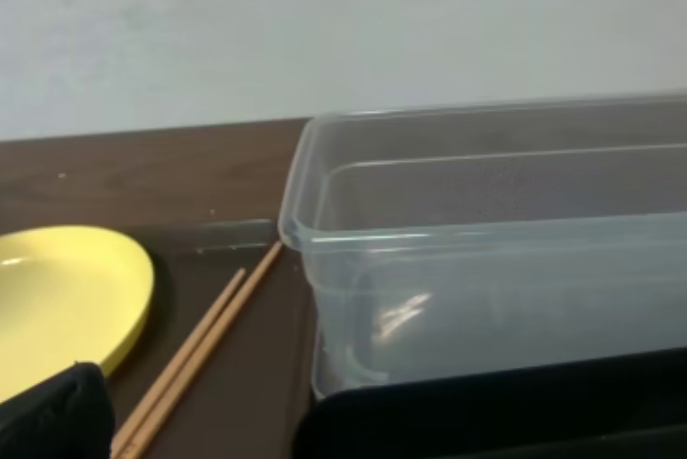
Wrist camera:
To reach the black tray at (567, 448) from the image centre, should the gripper move towards or away from the image's right edge? Answer in JSON. -> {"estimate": "towards"}
Mirror this picture across its horizontal midline: is the black tray at (567, 448) now left or right of centre? Answer in JSON. -> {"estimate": "right"}
